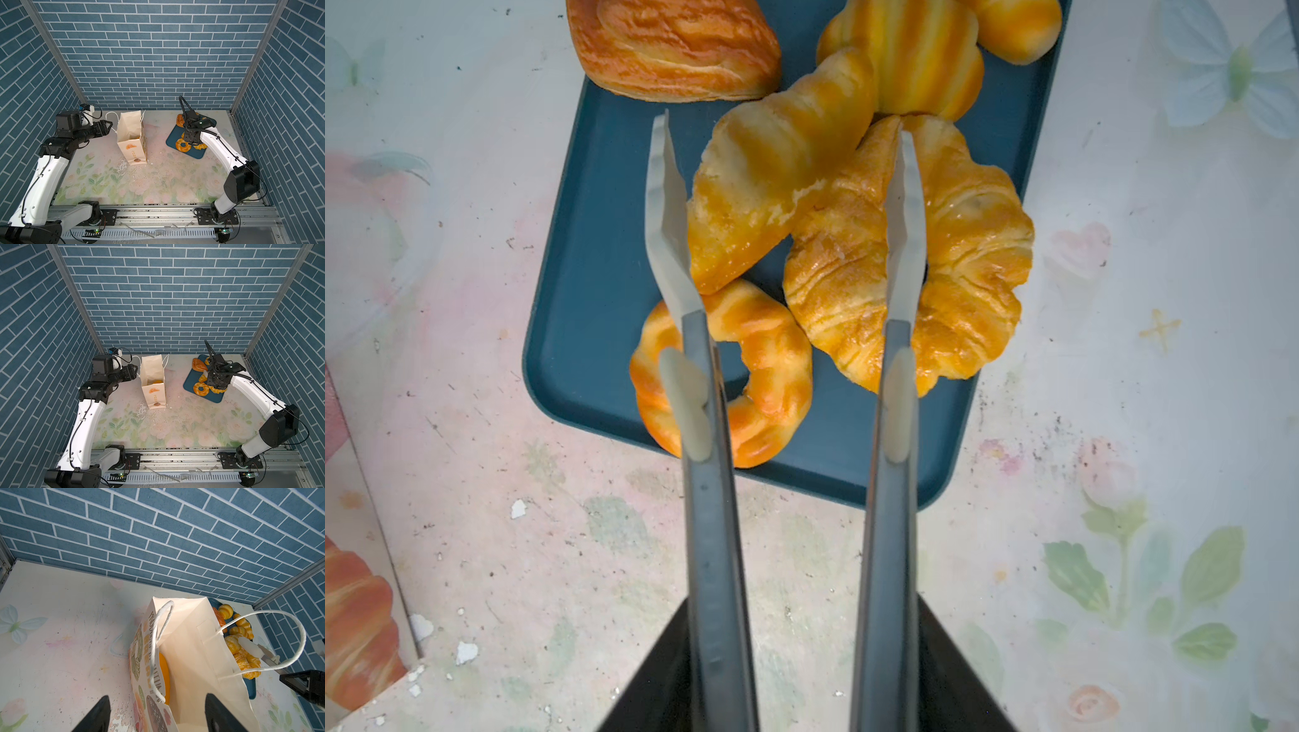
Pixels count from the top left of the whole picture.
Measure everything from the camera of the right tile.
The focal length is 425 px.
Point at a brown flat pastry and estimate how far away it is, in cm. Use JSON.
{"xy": [671, 35], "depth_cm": 22.7}
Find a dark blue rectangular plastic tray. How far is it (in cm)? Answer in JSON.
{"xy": [601, 270], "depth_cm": 26.8}
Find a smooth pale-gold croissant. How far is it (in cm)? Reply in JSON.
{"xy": [771, 171], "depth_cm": 19.8}
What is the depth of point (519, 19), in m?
0.273
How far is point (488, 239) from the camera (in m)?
0.275
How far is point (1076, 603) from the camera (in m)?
0.267
